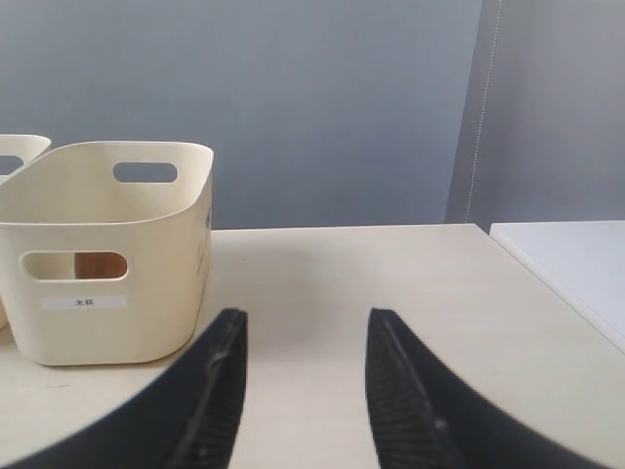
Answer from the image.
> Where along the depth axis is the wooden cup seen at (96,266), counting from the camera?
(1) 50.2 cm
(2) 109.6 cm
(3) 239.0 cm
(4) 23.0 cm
1
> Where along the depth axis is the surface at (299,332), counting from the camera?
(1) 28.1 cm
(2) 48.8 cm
2
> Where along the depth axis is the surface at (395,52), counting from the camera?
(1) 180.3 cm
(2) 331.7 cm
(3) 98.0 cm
3
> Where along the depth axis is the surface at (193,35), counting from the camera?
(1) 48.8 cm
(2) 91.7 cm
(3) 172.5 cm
2
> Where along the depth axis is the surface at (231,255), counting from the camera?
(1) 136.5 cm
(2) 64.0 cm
2
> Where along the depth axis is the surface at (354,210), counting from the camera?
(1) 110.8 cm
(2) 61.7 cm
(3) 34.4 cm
1
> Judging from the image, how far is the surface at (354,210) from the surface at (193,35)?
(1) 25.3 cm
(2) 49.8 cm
2
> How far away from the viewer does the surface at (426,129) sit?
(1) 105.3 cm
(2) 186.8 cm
1
